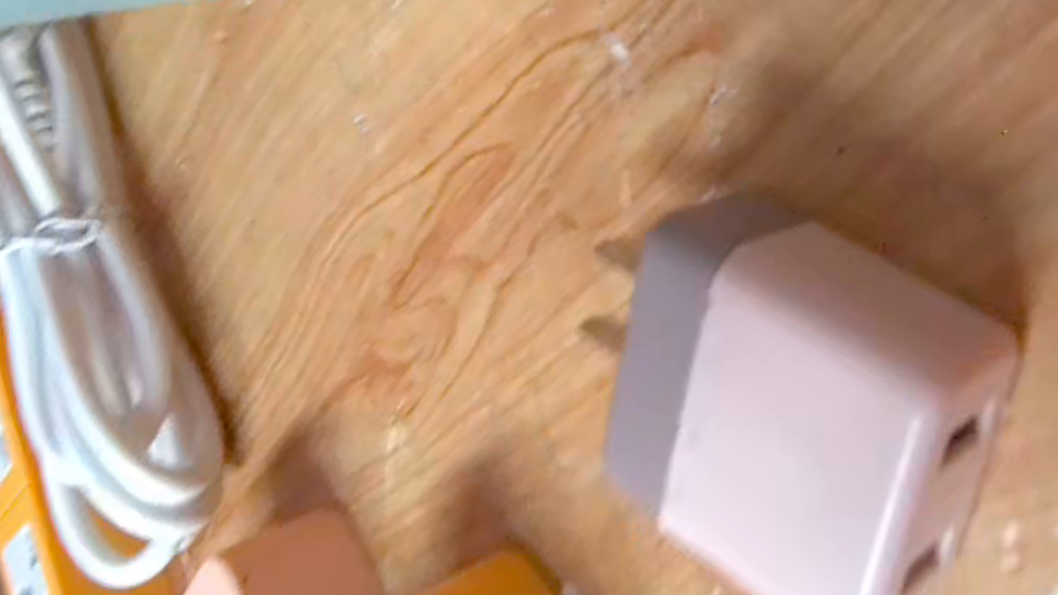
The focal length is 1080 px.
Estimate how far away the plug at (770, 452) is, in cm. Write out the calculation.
Actual size: about 4.4 cm
Edges: (709, 565), (877, 255)
Apparent size = sqrt((877 - 709)^2 + (565 - 255)^2) = 353 px
Depth = focal length * actual size / apparent size = 1080 * 4.4 / 353 = 13.5 cm
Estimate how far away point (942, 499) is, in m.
0.134
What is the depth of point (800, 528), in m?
0.135
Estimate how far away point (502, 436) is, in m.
0.214
